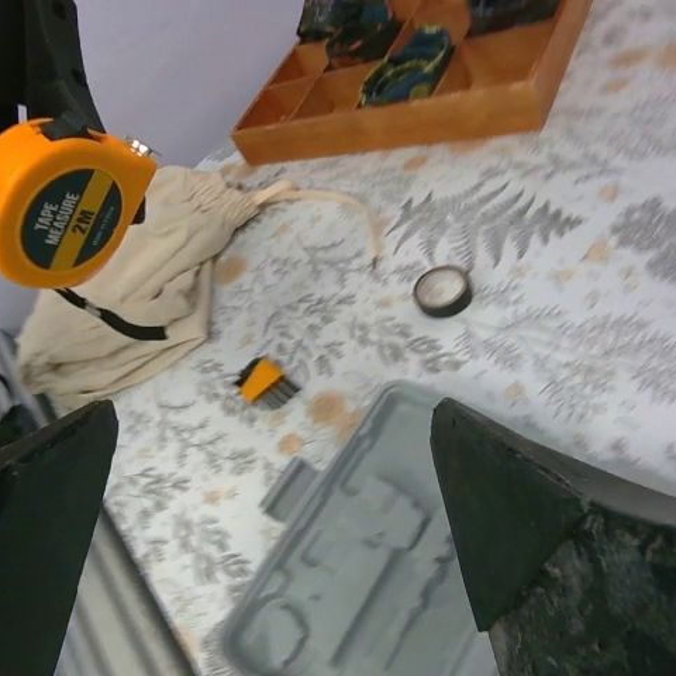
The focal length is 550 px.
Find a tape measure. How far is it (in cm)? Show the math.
Location: (66, 183)
Edges: (16, 281), (84, 125)
Size in pixels = √((84 − 16)² + (281 − 125)²) = 170 px
Real size ≈ 5.7 cm
Distance = focal length × real size / size in pixels = 550 × 5.7 / 170 = 18.4 cm
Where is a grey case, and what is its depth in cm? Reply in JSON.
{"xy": [358, 595], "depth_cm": 29.9}
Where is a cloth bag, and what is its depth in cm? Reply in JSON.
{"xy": [154, 282], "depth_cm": 57.5}
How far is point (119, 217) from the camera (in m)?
0.20
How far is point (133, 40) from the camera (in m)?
0.71
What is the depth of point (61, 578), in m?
0.11
